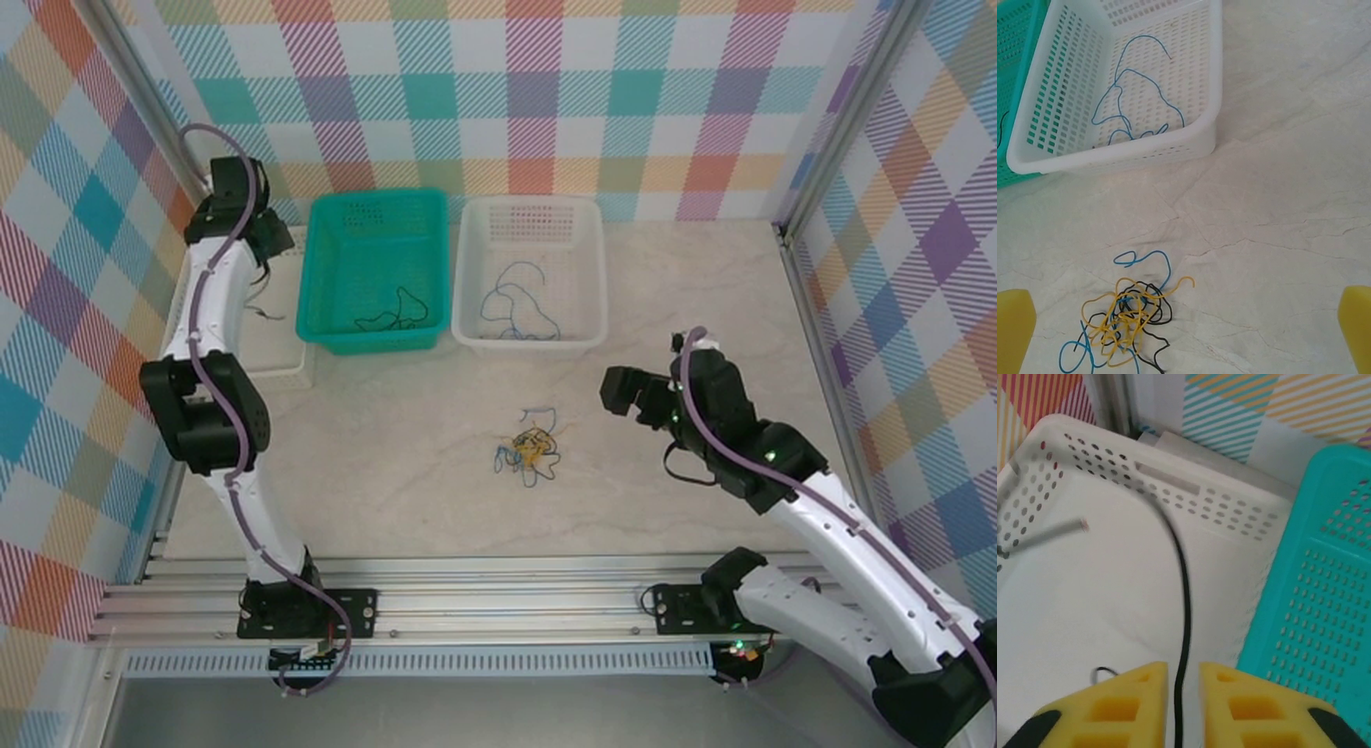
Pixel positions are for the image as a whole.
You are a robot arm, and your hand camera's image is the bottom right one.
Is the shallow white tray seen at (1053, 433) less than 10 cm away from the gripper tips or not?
No

